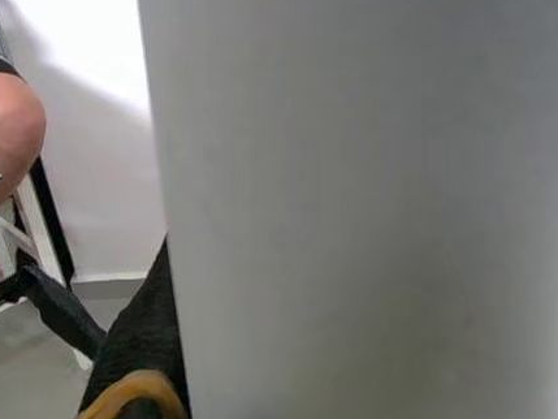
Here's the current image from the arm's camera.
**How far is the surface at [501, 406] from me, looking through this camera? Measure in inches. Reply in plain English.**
2.3 inches from the camera.

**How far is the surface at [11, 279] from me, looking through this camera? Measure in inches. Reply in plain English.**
12.5 inches from the camera.

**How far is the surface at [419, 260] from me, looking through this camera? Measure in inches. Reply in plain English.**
2.0 inches from the camera.

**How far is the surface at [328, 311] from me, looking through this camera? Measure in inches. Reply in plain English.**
2.1 inches from the camera.

